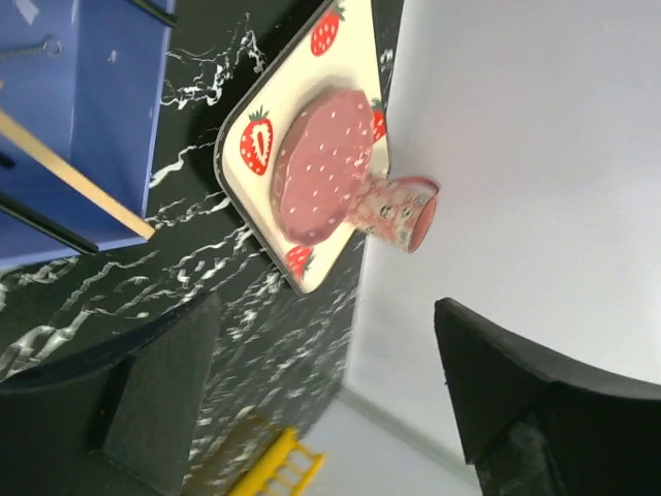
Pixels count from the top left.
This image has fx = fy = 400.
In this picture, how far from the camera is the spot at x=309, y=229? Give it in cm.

Around 52.2 cm

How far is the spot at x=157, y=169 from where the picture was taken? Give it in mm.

Around 303 mm

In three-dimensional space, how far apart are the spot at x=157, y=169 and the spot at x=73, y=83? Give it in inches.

Around 3.4 in

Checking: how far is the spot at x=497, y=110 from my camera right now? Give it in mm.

Around 543 mm

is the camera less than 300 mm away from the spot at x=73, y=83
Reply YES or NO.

YES

